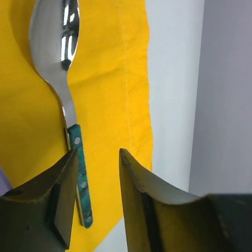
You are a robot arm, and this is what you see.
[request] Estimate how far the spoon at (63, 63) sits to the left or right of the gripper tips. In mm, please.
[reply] Left by 24mm.
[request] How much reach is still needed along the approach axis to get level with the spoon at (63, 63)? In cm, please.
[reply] 4.2cm.
